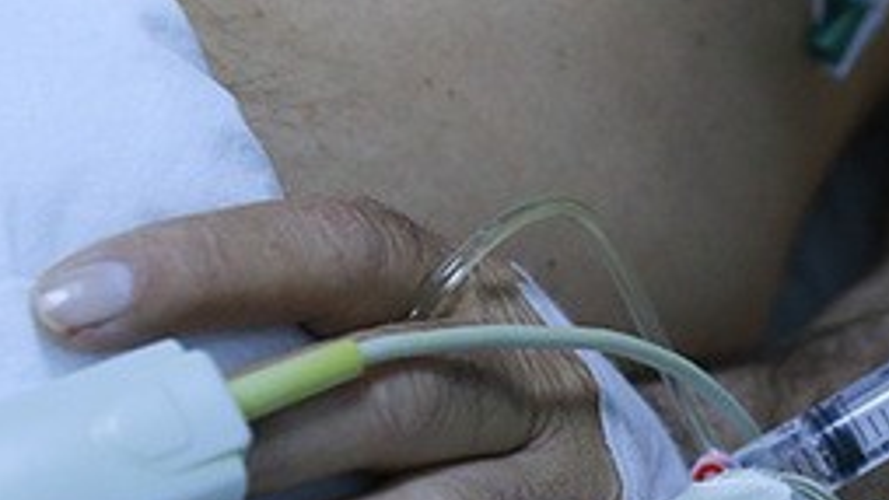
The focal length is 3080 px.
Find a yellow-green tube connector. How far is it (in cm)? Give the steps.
Position in the image: (295, 379)
Edges: (236, 400), (362, 354)
Apparent span = √((362 − 236)² + (400 − 354)²) = 134 px
Physical span ≈ 1.9 cm
Depth = focal length × physical span / apparent span = 3080 × 1.9 / 134 = 43.7 cm
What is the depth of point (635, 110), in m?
0.598
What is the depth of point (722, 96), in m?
0.619
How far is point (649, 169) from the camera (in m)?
0.602
